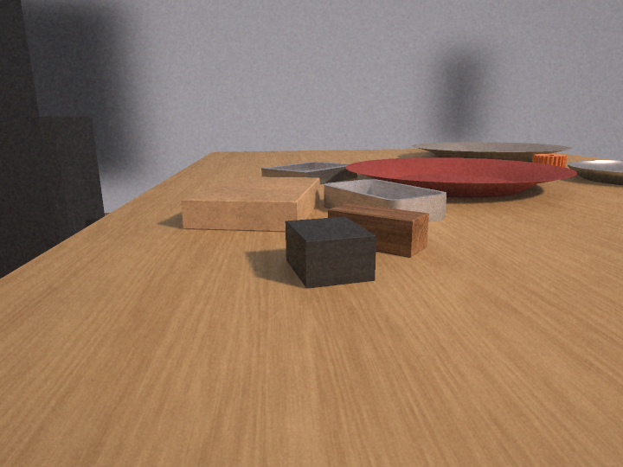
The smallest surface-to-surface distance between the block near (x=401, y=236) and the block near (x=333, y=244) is 0.5 in.
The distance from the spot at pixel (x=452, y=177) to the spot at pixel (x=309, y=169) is 6.2 in.
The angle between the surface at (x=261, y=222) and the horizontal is 90°.
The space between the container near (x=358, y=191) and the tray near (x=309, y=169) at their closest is 3.3 in.
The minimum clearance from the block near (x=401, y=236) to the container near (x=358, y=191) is 1.2 in.
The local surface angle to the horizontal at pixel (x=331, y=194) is 90°.
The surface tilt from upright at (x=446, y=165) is 72°.
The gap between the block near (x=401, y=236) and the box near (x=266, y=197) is 1.1 in.
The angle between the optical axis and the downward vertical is 75°.
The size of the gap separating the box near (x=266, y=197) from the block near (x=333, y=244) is 1.9 in.
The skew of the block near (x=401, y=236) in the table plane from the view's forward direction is 54°.
